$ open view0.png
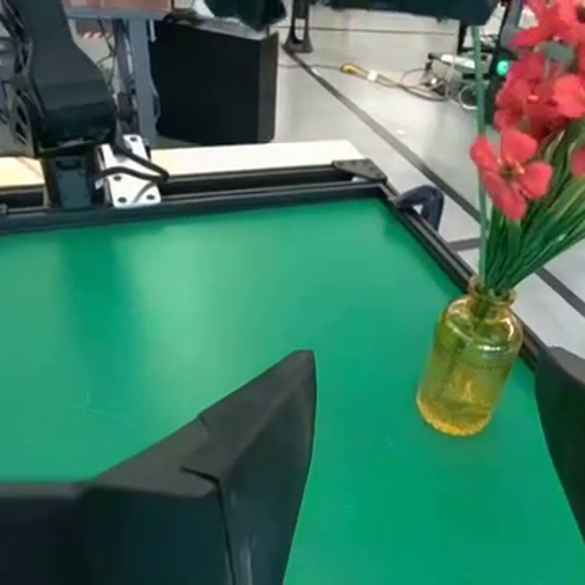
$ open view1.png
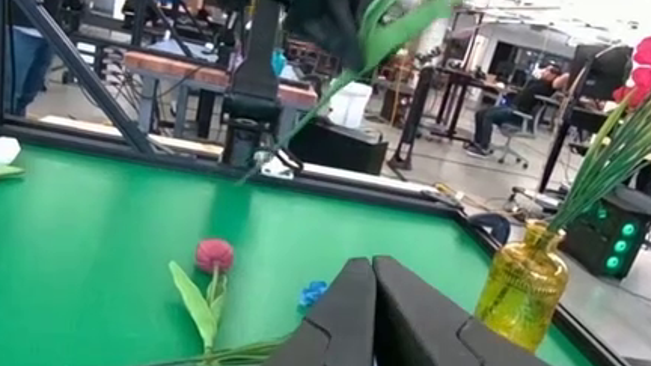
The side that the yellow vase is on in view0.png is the right.
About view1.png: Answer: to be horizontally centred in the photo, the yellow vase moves left.
